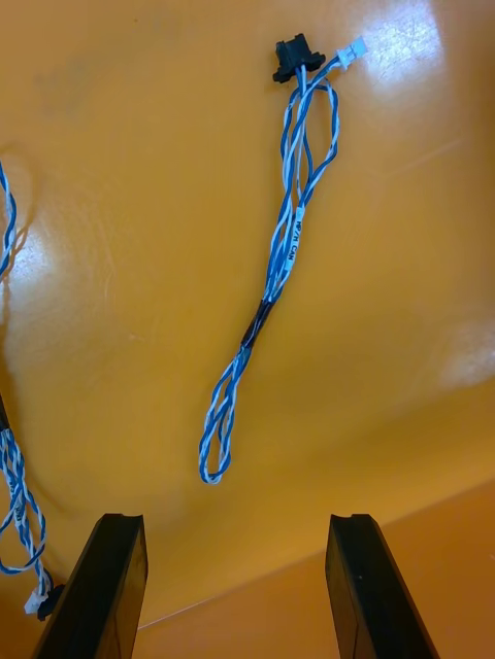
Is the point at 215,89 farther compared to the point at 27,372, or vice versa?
the point at 27,372

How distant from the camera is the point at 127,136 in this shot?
128 mm

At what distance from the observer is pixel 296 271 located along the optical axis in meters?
0.142

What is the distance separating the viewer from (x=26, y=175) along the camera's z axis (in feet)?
0.427

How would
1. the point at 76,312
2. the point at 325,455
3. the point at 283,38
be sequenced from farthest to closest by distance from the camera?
the point at 325,455 → the point at 76,312 → the point at 283,38

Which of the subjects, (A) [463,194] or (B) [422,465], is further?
(B) [422,465]

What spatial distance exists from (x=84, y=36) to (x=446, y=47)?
0.110 meters

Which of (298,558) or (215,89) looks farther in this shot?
(298,558)

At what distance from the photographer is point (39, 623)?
18.5cm

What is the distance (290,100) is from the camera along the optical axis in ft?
0.412

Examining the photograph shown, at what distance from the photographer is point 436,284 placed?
146 millimetres

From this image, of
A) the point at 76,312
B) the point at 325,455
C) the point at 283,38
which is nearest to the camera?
the point at 283,38

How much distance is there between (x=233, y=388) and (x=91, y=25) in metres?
0.124

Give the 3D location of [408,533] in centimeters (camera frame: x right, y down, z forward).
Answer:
(7.1, 8.5, 16.7)

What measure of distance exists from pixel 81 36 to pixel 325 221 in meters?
0.093

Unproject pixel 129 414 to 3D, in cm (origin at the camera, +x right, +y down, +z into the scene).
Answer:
(-4.2, 3.3, 15.6)

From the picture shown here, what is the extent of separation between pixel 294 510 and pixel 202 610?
0.065 m

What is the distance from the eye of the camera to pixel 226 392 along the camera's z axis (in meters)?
0.153

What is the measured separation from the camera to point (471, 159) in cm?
13.4

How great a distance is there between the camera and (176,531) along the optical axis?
6.78 inches

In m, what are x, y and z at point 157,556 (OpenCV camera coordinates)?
(-0.035, 0.099, 0.176)

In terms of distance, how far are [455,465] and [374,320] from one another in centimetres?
7.5

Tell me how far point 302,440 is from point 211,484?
0.041 m
